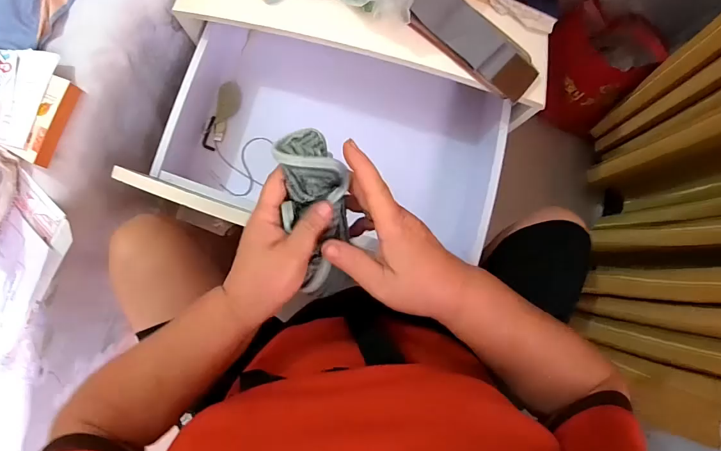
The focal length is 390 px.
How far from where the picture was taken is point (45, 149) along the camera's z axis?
33.7 centimetres

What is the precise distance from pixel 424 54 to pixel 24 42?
518 mm

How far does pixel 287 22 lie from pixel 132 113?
24.7 centimetres

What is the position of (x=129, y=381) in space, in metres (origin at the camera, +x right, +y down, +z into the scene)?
(-0.172, 0.134, 0.257)

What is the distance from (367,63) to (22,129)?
480 mm

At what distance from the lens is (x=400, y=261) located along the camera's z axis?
11.14 inches

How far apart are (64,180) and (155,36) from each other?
23.1 cm

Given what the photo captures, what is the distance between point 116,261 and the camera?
1.332ft

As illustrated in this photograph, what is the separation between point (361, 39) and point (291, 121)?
0.183m

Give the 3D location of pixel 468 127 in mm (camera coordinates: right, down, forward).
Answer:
(161, -135, 548)

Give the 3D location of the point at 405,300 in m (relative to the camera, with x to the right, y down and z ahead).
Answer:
(0.035, 0.056, 0.290)

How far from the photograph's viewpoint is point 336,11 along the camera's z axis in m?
0.400

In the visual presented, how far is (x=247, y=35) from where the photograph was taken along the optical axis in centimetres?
53.7

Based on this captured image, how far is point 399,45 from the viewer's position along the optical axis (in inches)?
15.85

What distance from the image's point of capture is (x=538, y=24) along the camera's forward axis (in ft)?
1.325

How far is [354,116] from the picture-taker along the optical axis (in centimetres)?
55.0

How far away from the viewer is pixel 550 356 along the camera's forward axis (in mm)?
285

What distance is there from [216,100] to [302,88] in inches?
5.22
